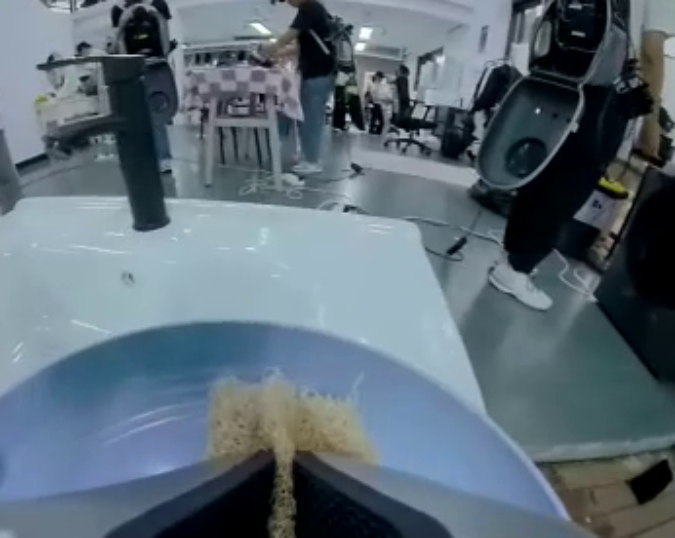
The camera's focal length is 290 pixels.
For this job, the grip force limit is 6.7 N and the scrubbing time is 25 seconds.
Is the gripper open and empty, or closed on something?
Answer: The gripper is closed on a tan, fibrous scrubber.
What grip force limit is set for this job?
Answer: The grip force limit is 6.7 N.
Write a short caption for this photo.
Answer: A gripper holds a rough tan scrubber against a blue dish beside a white sink.
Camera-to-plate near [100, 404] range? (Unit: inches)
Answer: 3.6 in
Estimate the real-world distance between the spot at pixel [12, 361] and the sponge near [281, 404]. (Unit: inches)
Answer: 8.0 in
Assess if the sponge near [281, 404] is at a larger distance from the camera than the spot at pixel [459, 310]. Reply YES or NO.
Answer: NO
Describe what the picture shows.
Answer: In a busy indoor workspace with people standing in the background, a gripper holds a tan scrubber over a shiny blue dish in front of a white basin with a dark tap.
